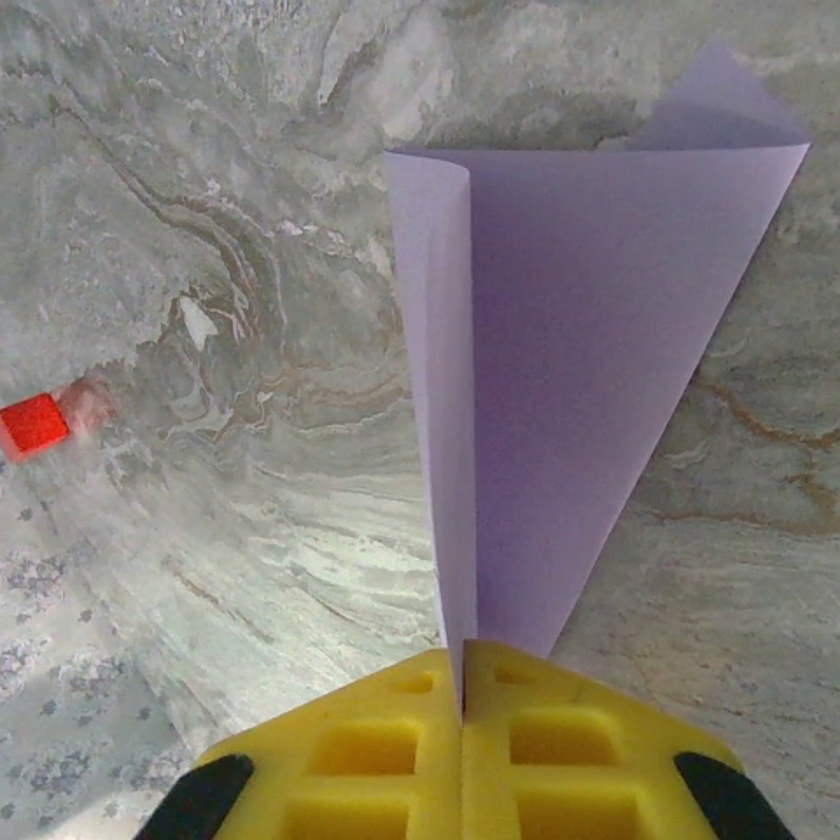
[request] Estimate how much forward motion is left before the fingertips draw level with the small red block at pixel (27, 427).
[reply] 30.1 cm
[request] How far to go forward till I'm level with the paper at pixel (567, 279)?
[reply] 3.9 cm
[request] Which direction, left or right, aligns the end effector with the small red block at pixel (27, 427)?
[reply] Left
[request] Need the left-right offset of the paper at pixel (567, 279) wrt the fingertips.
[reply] Right: 1.7 cm
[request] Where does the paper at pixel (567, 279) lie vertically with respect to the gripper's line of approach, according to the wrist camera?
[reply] Up: 4.6 cm
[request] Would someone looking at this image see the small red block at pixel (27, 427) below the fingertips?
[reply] No
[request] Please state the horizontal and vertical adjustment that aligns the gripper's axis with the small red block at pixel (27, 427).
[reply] Left: 25.9 cm; down: 10.7 cm
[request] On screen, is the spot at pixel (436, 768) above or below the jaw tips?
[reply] Below
